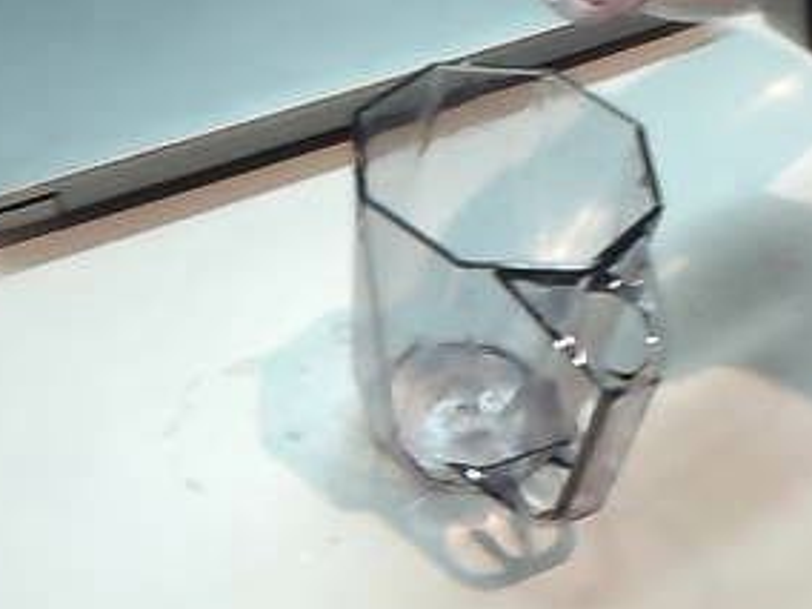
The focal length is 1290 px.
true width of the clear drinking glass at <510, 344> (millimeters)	78
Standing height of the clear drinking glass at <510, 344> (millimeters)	103
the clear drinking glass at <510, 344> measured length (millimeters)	120
